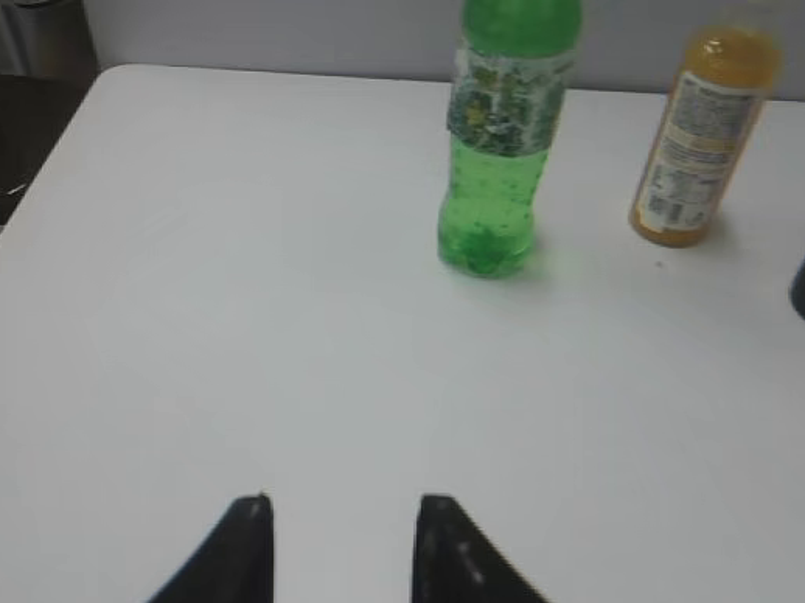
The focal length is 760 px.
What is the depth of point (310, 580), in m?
0.347
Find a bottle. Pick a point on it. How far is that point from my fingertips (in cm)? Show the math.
Where the fingertips would meet: at (343, 556), depth: about 12.0 cm
Bottle: at (516, 50), depth: about 37.4 cm
Forward = object depth - fingertip depth = 37.4 - 12.0 = 25.4 cm
Right of the fingertips: about 8.9 cm
Down from the fingertips: about -17.9 cm
Total distance = sqrt(forward^2 + right^2 + down^2) = sqrt(25.4^2 + 8.9^2 + (-17.9)^2) = 32.3 cm
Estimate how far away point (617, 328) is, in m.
0.454
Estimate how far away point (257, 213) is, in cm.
52.3
